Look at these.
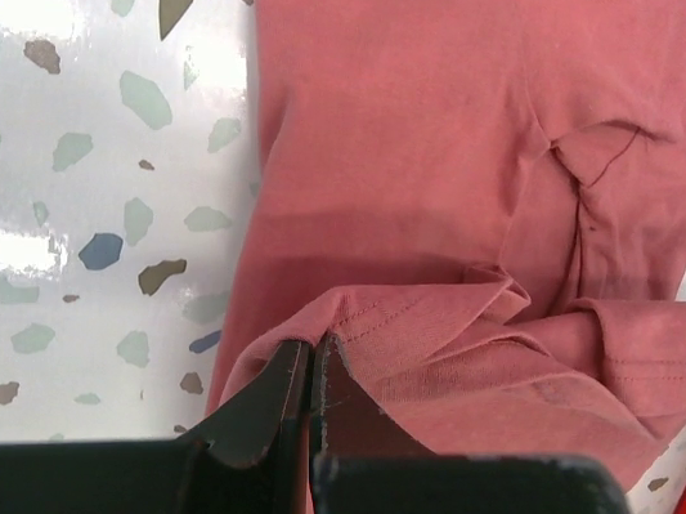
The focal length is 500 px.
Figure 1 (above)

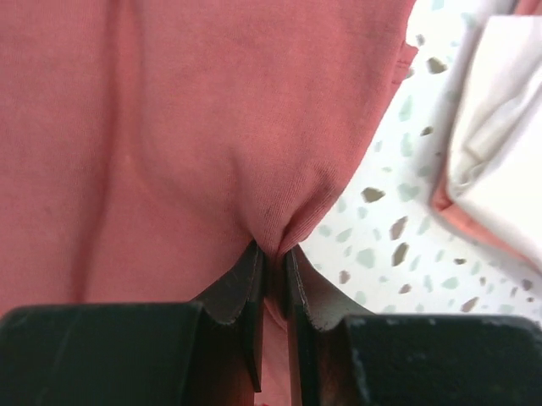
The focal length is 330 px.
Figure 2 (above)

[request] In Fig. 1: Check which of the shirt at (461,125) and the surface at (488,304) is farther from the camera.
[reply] the shirt at (461,125)
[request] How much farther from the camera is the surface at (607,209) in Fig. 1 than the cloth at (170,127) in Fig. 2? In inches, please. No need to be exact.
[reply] 5 in
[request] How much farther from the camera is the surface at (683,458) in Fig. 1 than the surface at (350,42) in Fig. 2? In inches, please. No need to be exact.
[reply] 9 in
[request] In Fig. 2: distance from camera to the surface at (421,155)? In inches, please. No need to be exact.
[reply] approx. 10 in
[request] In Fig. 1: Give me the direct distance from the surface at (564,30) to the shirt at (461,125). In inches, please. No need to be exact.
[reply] approx. 2 in
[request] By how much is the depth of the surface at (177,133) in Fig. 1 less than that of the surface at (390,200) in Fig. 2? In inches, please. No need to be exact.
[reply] 3 in
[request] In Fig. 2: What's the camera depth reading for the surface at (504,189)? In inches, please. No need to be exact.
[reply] approx. 9 in
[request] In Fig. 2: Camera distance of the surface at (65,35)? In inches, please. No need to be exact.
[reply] approx. 5 in
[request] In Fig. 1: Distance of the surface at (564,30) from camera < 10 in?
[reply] yes
